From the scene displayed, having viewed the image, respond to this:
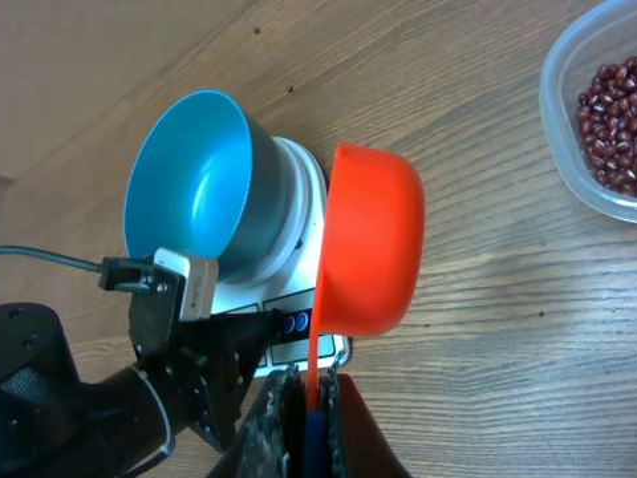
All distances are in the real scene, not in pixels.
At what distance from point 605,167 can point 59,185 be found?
2.643 feet

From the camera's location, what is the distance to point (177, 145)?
15.87 inches

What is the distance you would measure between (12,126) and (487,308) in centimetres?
79.3

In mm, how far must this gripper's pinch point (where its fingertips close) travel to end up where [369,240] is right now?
41

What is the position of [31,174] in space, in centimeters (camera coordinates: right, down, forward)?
(-56.2, -12.6, 84.1)

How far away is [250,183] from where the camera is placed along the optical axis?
297 mm

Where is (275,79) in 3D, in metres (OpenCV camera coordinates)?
(-0.046, -0.172, 0.464)

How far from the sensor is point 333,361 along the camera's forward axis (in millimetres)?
335

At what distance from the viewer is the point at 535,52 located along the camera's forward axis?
30.1 centimetres

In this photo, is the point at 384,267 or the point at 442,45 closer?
the point at 384,267

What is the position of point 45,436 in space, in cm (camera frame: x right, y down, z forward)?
(-12.9, 9.4, 20.4)

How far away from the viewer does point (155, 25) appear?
54.5 cm

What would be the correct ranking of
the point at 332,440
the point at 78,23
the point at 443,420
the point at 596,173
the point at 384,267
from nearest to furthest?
the point at 332,440 → the point at 384,267 → the point at 596,173 → the point at 443,420 → the point at 78,23

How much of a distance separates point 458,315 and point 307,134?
22.4 centimetres

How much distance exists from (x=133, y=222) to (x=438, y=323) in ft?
0.921

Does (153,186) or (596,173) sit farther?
(153,186)

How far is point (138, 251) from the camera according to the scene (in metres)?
0.382

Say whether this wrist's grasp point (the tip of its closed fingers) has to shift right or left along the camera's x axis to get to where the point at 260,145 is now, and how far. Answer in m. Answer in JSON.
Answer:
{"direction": "left", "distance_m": 0.043}

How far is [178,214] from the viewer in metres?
0.424

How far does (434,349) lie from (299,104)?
0.889 ft

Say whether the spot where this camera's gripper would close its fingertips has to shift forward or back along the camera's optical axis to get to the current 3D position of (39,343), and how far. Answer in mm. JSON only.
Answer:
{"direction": "forward", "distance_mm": 104}

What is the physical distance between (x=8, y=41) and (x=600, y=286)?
2.303ft

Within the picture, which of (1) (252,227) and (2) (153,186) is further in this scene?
(2) (153,186)

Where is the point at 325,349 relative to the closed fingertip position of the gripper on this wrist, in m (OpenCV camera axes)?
(0.005, 0.052, 0.243)

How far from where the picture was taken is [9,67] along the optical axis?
0.595m

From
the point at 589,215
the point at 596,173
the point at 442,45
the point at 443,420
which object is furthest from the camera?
the point at 442,45

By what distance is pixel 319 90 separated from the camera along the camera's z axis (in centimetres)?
42.1
